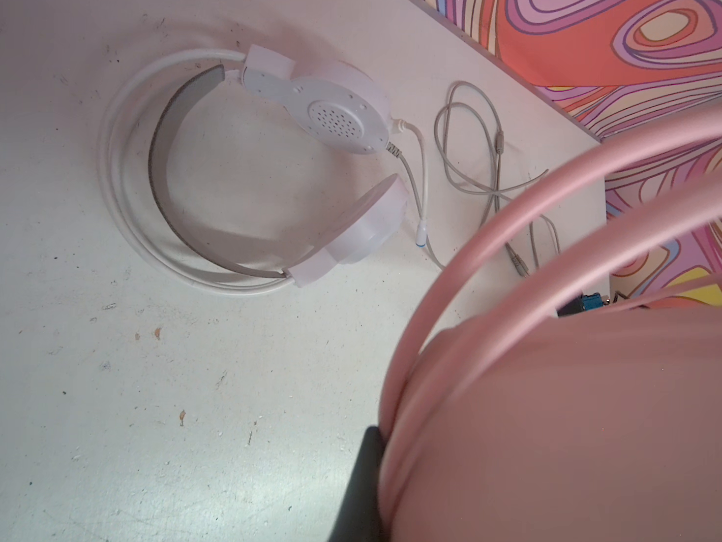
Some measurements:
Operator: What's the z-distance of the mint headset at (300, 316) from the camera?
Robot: no mint headset visible
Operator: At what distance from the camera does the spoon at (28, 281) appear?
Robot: spoon not found
